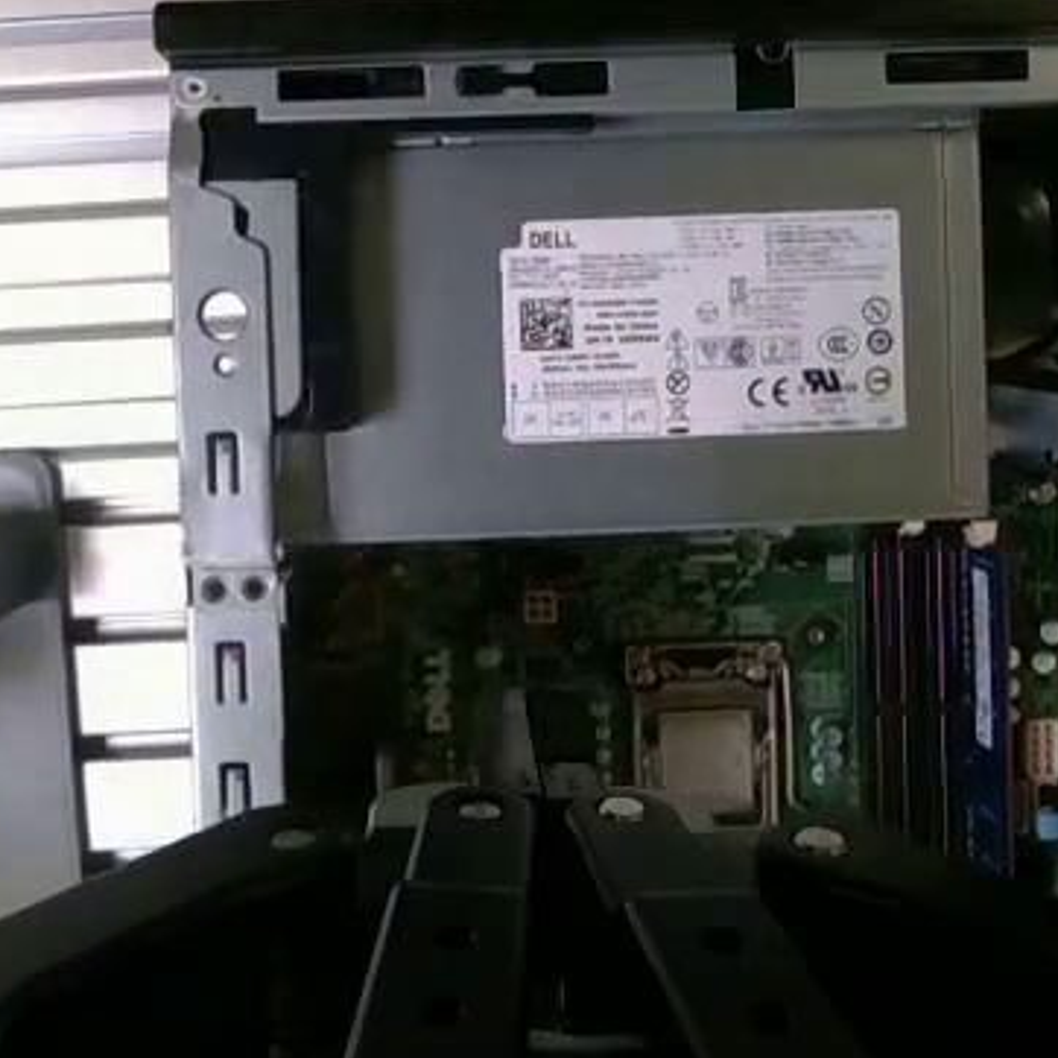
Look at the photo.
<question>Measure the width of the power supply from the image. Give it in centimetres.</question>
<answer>7.8</answer>
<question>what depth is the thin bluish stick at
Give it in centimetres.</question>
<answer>34.7</answer>
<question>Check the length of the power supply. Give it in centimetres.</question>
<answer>12.2</answer>
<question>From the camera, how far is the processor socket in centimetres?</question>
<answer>36.4</answer>
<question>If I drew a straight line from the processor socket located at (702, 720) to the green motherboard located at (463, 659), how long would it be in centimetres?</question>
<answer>7.8</answer>
